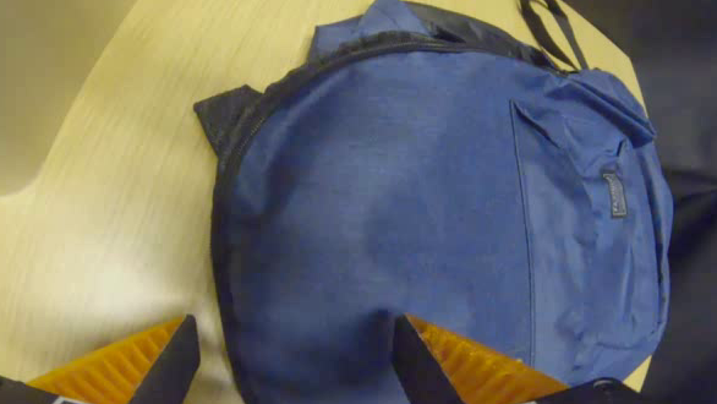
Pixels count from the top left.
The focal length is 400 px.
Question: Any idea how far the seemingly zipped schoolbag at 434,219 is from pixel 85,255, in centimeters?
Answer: 18.4 cm

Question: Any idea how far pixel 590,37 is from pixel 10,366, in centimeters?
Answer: 74.4 cm

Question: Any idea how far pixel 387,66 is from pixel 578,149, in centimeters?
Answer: 17.3 cm

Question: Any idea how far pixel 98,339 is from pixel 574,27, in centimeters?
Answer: 65.4 cm

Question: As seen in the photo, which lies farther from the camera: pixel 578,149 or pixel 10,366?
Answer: pixel 578,149

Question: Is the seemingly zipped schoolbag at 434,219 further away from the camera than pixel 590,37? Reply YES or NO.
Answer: NO

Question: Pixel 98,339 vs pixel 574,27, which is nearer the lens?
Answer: pixel 98,339

